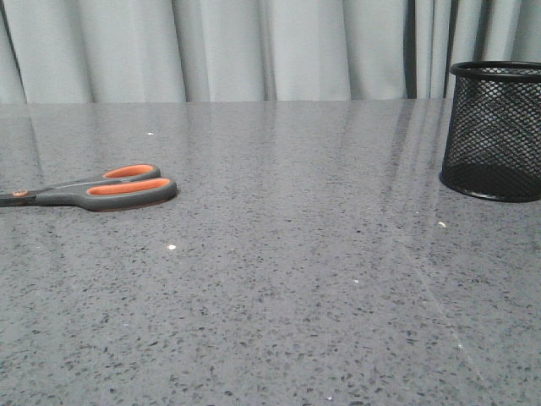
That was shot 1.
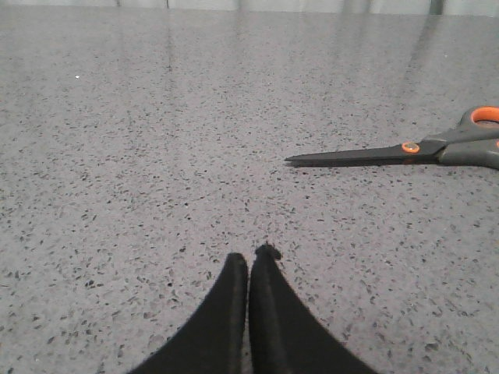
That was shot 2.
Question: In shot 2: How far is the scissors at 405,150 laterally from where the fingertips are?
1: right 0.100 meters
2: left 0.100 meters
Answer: 1: right 0.100 meters

